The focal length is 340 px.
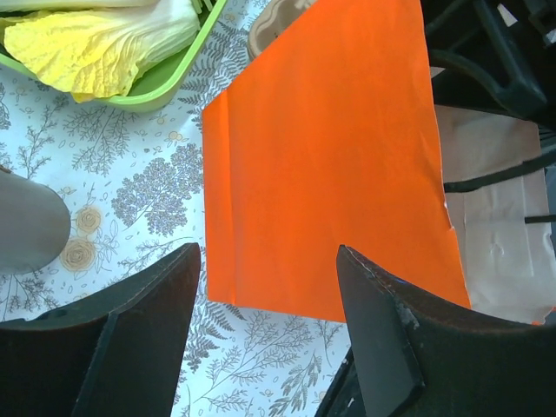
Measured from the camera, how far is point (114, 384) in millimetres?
70

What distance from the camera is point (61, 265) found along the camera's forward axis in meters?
0.384

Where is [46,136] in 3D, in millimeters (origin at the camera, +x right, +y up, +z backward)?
(-268, 89, -402)

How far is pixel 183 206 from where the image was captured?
1.355 ft

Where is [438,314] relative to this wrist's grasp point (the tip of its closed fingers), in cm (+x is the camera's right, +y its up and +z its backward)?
(3.8, -0.5, 7.5)

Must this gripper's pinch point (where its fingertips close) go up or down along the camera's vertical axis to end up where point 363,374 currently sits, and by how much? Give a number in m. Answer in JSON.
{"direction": "down", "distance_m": 0.035}

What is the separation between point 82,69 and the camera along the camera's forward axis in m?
0.310

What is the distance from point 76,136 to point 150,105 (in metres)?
0.110

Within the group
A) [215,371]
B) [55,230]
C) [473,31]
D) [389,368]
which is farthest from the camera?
[215,371]

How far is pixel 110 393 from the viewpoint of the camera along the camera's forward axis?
0.231 ft

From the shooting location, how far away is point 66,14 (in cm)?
32.0

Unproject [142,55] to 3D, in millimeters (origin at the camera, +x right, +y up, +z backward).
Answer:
(-139, 169, -365)

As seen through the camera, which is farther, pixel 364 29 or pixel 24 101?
pixel 24 101

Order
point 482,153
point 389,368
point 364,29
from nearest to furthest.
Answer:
1. point 389,368
2. point 364,29
3. point 482,153

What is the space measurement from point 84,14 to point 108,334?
363 mm

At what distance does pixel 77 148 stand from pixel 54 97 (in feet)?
0.232

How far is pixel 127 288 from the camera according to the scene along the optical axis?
0.305ft

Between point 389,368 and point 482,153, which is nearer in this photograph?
point 389,368

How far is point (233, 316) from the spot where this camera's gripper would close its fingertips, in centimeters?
27.9

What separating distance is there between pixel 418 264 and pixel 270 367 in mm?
289

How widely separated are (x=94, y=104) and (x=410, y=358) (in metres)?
0.452

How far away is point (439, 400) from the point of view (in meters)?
0.065

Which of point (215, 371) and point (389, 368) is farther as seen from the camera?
point (215, 371)

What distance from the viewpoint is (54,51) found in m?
0.298

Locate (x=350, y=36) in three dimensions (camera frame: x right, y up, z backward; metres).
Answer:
(0.046, 0.102, -0.196)

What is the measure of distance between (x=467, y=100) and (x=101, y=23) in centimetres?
33.1

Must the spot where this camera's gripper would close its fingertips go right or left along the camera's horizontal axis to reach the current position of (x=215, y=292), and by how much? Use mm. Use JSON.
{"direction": "left", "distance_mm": 57}
